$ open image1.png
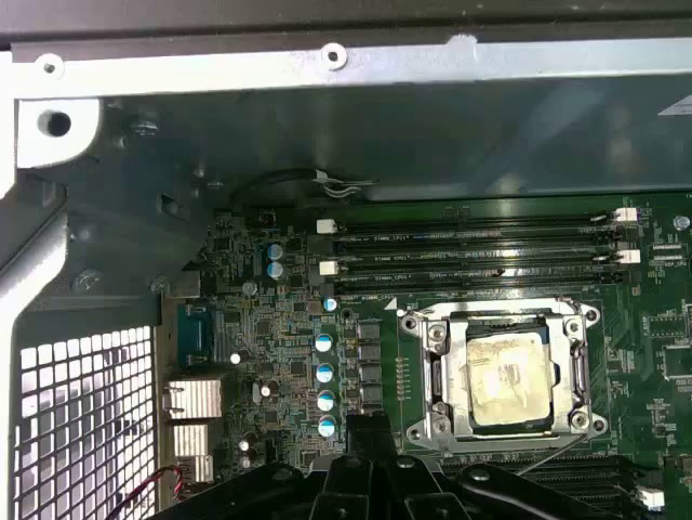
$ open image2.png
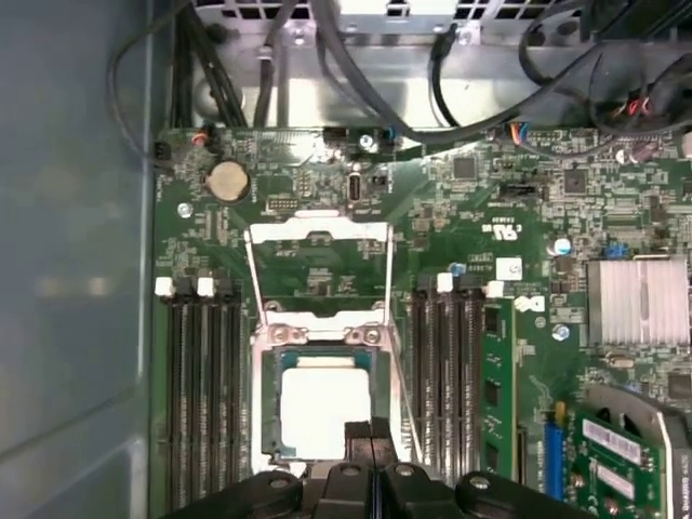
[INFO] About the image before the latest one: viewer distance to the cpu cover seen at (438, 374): 0.215 metres
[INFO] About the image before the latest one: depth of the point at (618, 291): 0.222 metres
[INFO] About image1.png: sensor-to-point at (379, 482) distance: 0.111 metres
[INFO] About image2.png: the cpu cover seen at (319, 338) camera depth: 0.215 metres
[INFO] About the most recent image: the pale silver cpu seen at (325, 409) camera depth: 0.210 metres
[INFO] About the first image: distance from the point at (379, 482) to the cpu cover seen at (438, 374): 0.112 metres
